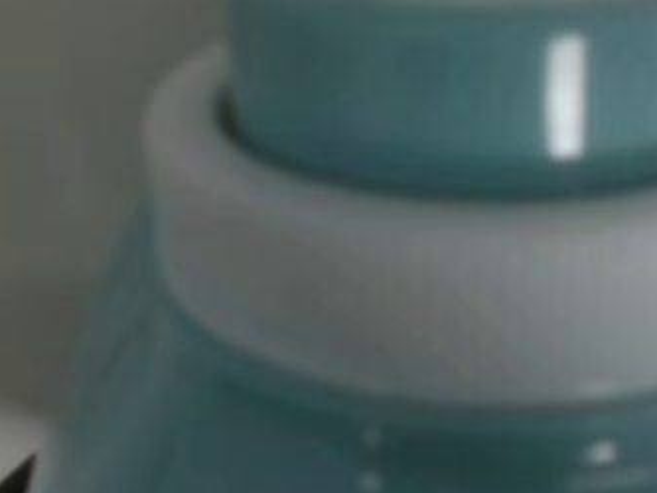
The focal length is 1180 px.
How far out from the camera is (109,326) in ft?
0.441

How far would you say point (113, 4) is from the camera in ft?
0.387

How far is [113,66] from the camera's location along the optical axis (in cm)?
12.1

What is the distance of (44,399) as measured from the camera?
138 millimetres

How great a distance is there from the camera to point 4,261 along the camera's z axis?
131 mm

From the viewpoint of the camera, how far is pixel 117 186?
0.127m

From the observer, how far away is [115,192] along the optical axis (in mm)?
127

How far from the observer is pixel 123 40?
0.120 metres

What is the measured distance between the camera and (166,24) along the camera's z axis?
4.68 inches
